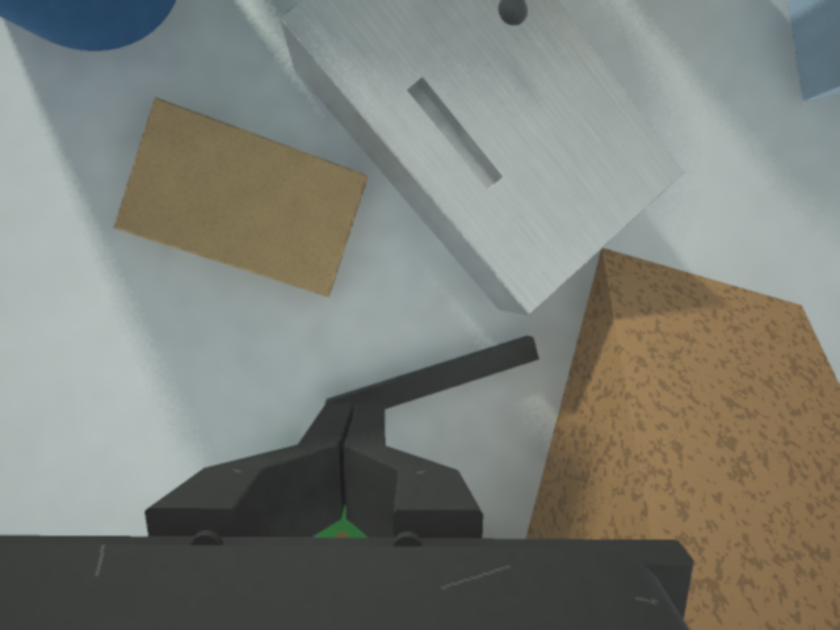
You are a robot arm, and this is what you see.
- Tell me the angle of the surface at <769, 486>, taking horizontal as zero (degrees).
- About 37 degrees
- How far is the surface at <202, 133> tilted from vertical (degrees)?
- About 90 degrees
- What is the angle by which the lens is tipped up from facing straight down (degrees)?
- About 9 degrees
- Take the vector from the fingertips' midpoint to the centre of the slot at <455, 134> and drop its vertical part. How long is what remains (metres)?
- About 0.099 m
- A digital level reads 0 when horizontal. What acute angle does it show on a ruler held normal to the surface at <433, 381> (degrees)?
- About 90 degrees
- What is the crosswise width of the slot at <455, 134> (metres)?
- About 0.007 m
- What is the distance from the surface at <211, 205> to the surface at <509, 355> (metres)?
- About 0.124 m
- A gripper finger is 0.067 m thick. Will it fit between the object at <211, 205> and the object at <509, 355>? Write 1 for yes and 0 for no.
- 0
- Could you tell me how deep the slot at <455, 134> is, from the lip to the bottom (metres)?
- About 0.007 m
